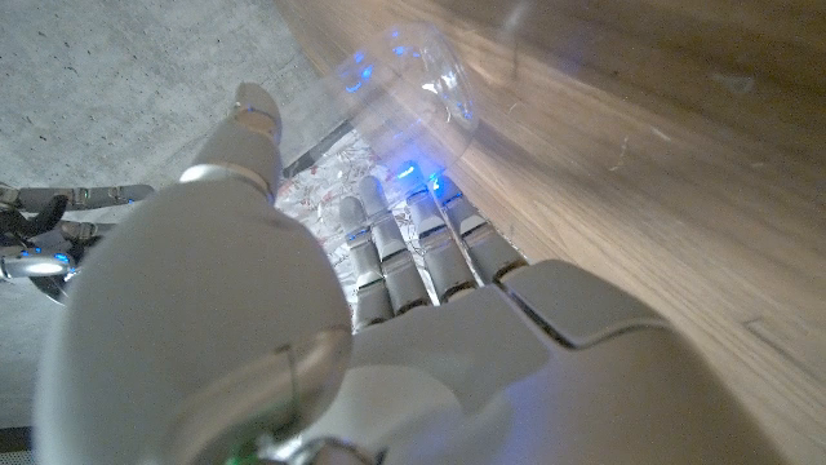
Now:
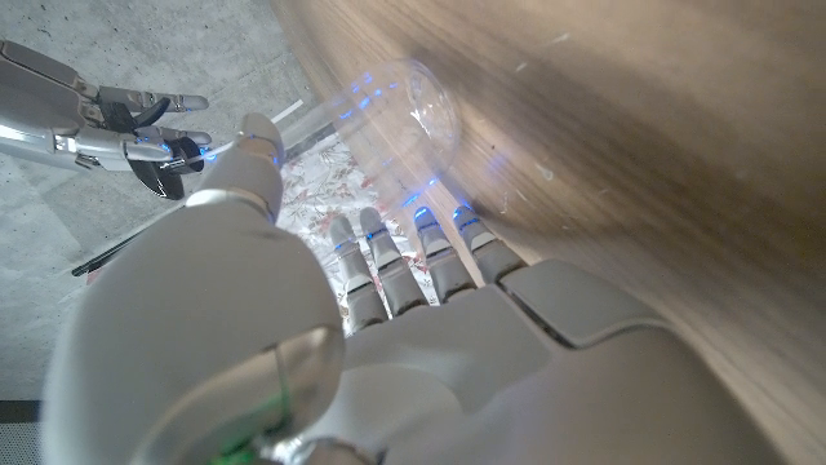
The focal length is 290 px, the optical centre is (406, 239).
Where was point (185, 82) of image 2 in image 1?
[203, 99]
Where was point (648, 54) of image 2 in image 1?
out of view
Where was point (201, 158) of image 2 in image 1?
hidden
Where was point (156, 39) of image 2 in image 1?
[173, 60]
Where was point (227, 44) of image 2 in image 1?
[240, 55]
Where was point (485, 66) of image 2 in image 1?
out of view
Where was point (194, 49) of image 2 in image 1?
[209, 66]
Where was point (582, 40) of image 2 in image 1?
out of view
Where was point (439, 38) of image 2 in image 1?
out of view
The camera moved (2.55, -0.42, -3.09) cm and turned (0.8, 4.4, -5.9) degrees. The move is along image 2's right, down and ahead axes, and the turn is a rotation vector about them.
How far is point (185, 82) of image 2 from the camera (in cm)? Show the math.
In image 1: (203, 99)
Lens distortion: small, but non-square pixels can throw off triangulation
Estimated depth ≈ 71.1 cm
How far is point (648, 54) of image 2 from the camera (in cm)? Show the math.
In image 1: out of view, so can't triangulate
Estimated depth ≈ 6.0 cm
